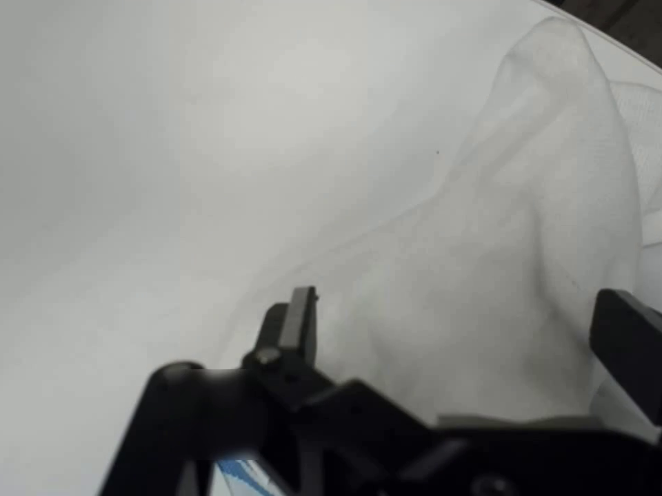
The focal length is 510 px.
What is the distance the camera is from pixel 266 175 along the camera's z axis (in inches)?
8.85

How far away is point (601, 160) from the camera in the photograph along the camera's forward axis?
0.171 m

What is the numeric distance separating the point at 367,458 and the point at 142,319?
0.183 meters

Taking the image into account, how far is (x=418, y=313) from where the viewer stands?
0.188 metres

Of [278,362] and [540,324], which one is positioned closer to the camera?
[278,362]

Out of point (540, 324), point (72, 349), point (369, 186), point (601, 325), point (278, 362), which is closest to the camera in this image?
point (278, 362)

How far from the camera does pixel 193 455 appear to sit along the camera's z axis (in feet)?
0.283

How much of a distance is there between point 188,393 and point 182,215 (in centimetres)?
14.3

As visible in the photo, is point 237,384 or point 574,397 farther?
point 574,397

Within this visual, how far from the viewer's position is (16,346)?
25.1 centimetres

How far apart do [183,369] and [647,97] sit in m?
0.188

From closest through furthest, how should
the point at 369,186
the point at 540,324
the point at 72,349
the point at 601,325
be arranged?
1. the point at 601,325
2. the point at 540,324
3. the point at 369,186
4. the point at 72,349

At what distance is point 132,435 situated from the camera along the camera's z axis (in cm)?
9.1

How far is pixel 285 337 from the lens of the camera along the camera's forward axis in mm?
127

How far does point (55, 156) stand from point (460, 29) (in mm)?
189

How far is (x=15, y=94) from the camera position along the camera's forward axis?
241 millimetres

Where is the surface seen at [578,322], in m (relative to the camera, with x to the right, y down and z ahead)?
(0.086, 0.026, 0.171)

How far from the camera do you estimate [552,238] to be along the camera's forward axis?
0.572 feet

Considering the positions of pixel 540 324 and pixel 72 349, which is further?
pixel 72 349

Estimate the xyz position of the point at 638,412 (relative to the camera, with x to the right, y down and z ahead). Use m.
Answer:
(0.123, 0.066, 0.197)

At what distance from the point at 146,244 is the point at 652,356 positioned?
20.2cm

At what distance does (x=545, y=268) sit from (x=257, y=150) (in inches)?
5.07

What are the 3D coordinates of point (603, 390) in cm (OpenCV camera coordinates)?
(11.0, 5.8, 20.0)
